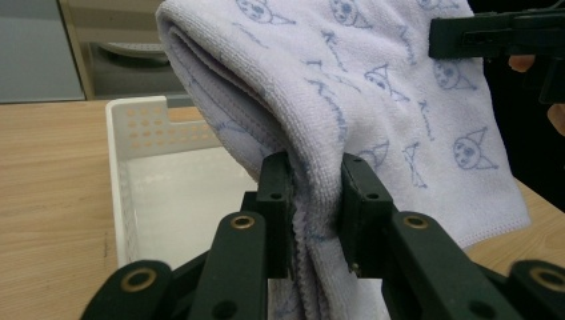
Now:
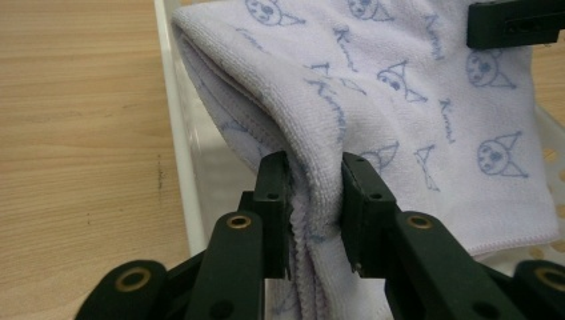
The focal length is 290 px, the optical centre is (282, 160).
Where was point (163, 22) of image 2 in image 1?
[112, 147]
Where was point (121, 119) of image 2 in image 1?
[78, 208]
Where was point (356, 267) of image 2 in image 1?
on the gripper
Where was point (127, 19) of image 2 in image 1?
[86, 130]
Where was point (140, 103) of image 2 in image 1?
[93, 195]
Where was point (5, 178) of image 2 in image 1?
out of view
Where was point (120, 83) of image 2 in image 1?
[78, 181]
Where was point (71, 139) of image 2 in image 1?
[36, 226]
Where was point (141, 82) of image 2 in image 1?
[95, 178]
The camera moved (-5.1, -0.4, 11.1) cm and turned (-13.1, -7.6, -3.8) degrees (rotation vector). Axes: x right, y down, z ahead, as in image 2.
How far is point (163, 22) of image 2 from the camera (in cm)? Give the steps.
Same point in image 1: (112, 147)
Lens distortion: small
Without the rotation = (112, 147) rotated by (13.1, 7.6, 3.8) degrees = (158, 72)
Disparity in y = 72 - 22 = 50 px
Pixels from centre = 72 - 160 = -88 px
Depth = (focal length * move down - pixels from centre * move ahead) / disparity = (290 * (-0.4) - (-88) * 11.1) / 50 = (-116 - (-976.8)) / 50 = 860.8 / 50 = 17.2 cm
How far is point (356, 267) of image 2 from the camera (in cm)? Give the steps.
Same point in image 1: it moves with the camera, so can't triangulate
Estimated depth: about 8.2 cm
